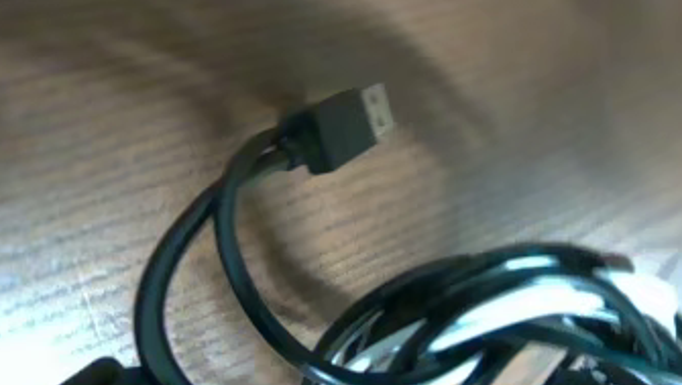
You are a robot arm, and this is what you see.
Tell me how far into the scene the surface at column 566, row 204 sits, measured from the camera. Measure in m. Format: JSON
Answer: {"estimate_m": 0.247}
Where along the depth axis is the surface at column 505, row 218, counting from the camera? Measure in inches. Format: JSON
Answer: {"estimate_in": 9.0}
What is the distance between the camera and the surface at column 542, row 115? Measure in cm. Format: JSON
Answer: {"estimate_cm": 23.3}
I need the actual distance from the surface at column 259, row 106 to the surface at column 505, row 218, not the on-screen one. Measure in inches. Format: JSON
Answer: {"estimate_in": 4.0}
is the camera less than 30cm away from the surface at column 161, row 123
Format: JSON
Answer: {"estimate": true}
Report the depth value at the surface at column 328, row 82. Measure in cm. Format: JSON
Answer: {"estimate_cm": 17.9}
